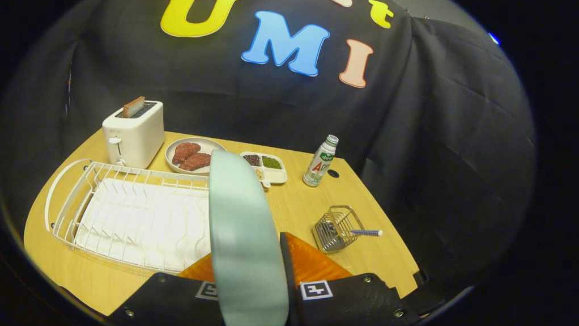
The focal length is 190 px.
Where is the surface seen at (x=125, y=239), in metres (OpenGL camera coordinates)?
(-0.321, -0.180, -0.228)

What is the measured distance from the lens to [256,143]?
0.888 metres

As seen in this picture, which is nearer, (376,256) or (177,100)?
(376,256)

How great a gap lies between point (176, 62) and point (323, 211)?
0.812 meters

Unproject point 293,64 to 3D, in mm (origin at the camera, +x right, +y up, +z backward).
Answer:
(29, 499, -720)

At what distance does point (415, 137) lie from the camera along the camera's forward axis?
856 mm

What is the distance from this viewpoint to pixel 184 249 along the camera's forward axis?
285 millimetres

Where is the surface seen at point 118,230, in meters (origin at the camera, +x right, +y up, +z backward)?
(-0.348, -0.164, -0.232)

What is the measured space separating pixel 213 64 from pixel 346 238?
793mm

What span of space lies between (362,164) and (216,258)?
118.1 centimetres

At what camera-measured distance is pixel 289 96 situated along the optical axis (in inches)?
31.59

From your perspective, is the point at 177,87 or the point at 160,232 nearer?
the point at 160,232

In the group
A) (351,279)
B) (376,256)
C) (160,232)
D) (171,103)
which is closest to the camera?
(351,279)

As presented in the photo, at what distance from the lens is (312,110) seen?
0.879 m

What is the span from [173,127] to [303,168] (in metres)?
0.596

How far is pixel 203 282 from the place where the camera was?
6.2 centimetres

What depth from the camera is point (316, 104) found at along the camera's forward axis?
866 millimetres

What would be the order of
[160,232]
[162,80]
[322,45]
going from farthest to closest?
1. [322,45]
2. [162,80]
3. [160,232]

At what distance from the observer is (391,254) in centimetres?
42.2

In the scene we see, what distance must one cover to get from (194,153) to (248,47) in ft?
1.746

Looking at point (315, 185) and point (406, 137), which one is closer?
point (315, 185)

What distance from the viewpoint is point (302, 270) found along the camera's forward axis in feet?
0.281

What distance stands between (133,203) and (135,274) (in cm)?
19.9
